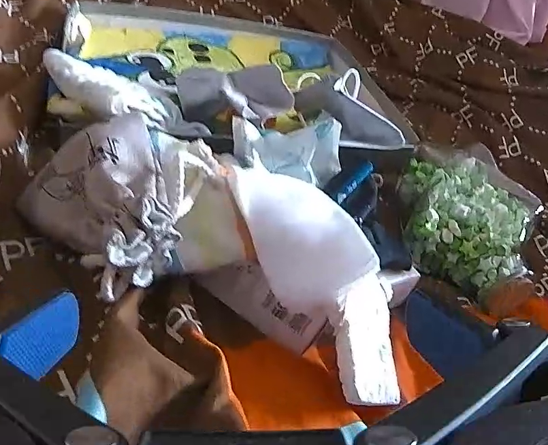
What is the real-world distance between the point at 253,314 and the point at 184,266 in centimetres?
5.6

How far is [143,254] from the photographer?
0.249 meters

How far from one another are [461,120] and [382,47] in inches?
8.06

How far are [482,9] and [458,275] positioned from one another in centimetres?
49.1

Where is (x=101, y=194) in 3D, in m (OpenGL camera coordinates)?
(-0.093, 0.014, -0.264)

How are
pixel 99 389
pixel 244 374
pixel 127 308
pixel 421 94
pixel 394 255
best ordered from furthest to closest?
pixel 421 94 > pixel 394 255 > pixel 244 374 > pixel 127 308 > pixel 99 389

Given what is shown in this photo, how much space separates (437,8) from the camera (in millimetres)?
732

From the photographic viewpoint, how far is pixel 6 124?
0.322 meters

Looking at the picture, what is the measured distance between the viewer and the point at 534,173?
55.0 cm

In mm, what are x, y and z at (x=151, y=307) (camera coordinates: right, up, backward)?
(-65, -47, -266)

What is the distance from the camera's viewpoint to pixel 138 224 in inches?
9.75

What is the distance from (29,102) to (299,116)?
0.776 feet

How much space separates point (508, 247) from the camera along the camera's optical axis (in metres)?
0.407

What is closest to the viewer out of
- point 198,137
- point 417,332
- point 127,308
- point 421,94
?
point 417,332

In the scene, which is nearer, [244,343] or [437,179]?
[244,343]

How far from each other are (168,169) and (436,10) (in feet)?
2.019

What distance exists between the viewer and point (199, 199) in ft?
0.981

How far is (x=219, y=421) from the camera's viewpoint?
0.693ft

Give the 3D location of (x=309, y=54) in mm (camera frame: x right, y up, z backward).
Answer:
(49, 223, -656)

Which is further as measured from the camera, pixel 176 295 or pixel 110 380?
pixel 176 295

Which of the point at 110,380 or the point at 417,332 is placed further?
the point at 110,380

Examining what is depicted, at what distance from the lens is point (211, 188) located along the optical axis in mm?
305

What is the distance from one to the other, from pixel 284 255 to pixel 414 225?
17.3cm
